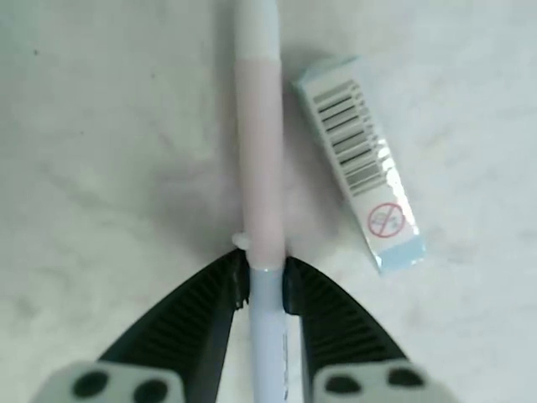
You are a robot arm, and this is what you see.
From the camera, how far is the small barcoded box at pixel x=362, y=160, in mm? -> Depth: 98 millimeters.
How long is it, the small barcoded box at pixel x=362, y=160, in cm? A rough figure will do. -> Maybe 6 centimeters.
